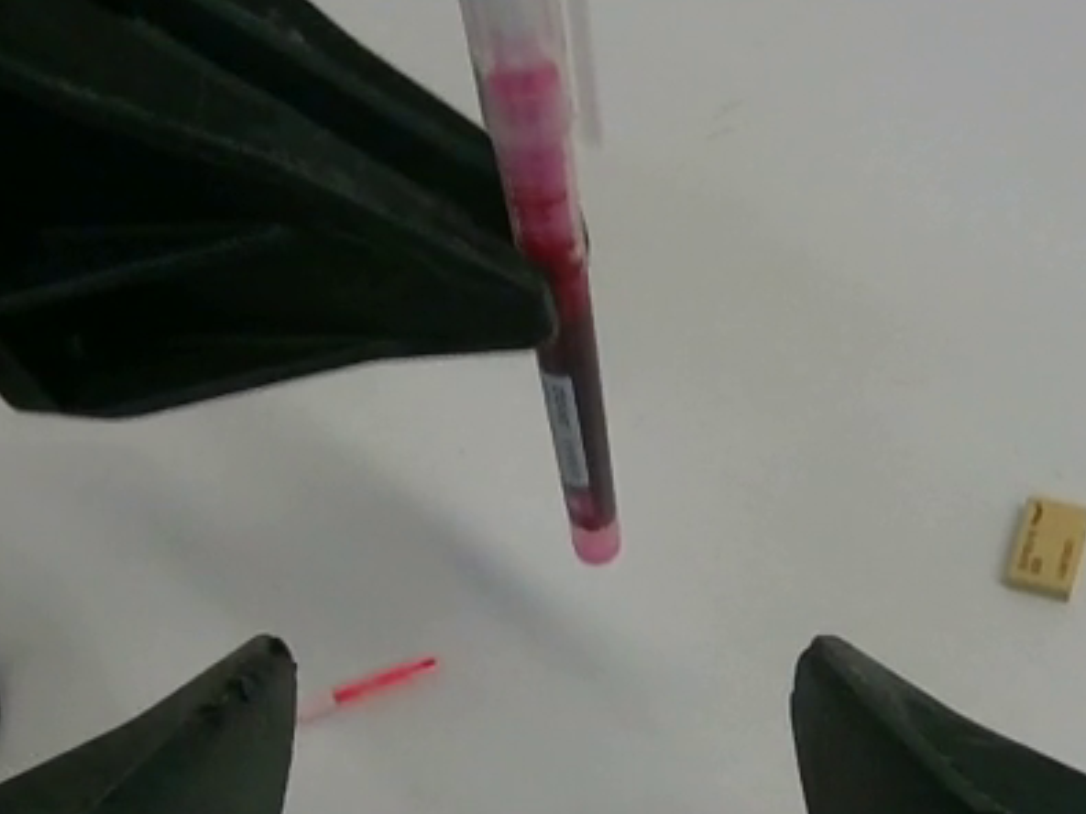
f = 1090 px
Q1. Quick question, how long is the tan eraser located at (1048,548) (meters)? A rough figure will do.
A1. 0.03 m.

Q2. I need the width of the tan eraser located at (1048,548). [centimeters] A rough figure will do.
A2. 2 cm.

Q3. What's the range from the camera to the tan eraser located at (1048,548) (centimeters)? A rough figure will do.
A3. 37 cm.

